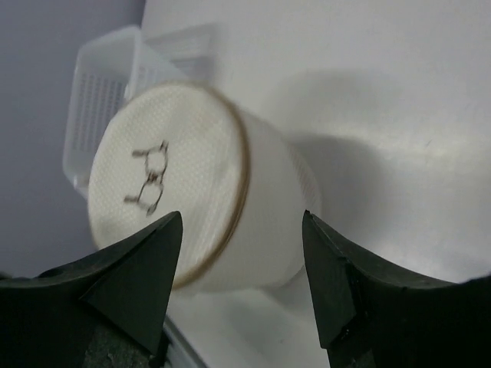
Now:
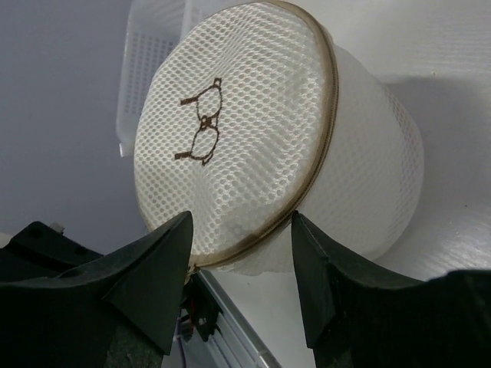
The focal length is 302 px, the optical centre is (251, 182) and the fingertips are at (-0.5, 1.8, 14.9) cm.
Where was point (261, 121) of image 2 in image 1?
[197, 187]
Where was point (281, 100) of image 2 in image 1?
[212, 175]
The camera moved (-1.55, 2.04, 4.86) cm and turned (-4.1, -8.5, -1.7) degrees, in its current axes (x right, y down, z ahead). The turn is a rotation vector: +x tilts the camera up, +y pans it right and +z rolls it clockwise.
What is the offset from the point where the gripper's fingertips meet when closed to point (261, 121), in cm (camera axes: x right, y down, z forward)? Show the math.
In image 1: (197, 187)
Lens distortion: small
Corrected for the turn = (197, 187) rotated by (4.1, 8.5, 1.7) degrees = (243, 165)
Disparity in y = 165 - 121 = 44 px
Pixels from centre = 165 - 182 = -17 px
Depth = (focal length · move down - pixels from centre · move ahead) / disparity = (302 · 2.04 - (-17) · 4.86) / 44 = (616.08 - (-82.62)) / 44 = 698.7 / 44 = 15.9 cm
Right of the camera = (x - centre x) · depth / focal length = (261 - 251) · 15.9 / 302 = 0.5 cm
Down from the camera = (y - centre y) · depth / focal length = (121 - 182) · 15.9 / 302 = -3.2 cm
From the fingertips = (right, down, depth) - fingertips = (0.5, -3.2, 15.9) - (-0.5, 1.8, 14.9) = (1.0, -5.0, 1.0) cm
Would closing now pinch that exact spot? no
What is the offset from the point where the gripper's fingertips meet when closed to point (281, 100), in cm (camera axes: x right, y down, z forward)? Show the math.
In image 1: (212, 175)
Lens distortion: small
Corrected for the turn = (212, 175) rotated by (4.1, 8.5, 1.7) degrees = (258, 153)
Disparity in y = 153 - 100 = 53 px
Pixels from centre = 153 - 182 = -29 px
Depth = (focal length · move down - pixels from centre · move ahead) / disparity = (302 · 2.04 - (-29) · 4.86) / 53 = (616.08 - (-140.94)) / 53 = 757.02 / 53 = 14.3 cm
Right of the camera = (x - centre x) · depth / focal length = (281 - 251) · 14.3 / 302 = 1.4 cm
Down from the camera = (y - centre y) · depth / focal length = (100 - 182) · 14.3 / 302 = -3.9 cm
From the fingertips = (right, down, depth) - fingertips = (1.4, -3.9, 14.3) - (-0.5, 1.8, 14.9) = (1.9, -5.7, -0.6) cm
Would closing now pinch that exact spot? no
